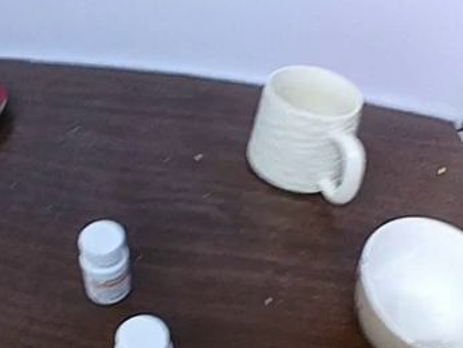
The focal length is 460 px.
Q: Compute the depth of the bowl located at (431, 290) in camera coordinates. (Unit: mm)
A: The bowl located at (431, 290) sits about 312 mm away.
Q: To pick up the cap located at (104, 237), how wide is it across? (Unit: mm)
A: I'd estimate 32 mm.
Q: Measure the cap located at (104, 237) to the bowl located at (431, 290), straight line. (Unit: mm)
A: Close to 251 mm.
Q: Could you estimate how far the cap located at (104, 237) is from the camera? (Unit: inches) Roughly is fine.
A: About 12 in from the camera.
